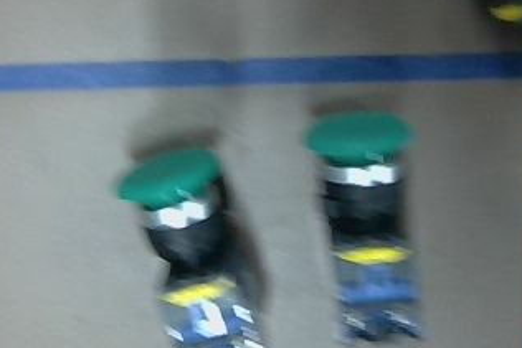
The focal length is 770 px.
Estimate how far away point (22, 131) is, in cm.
28.9
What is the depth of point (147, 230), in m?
0.270
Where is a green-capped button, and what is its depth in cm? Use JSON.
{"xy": [174, 177], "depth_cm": 26.3}
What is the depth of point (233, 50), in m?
0.282
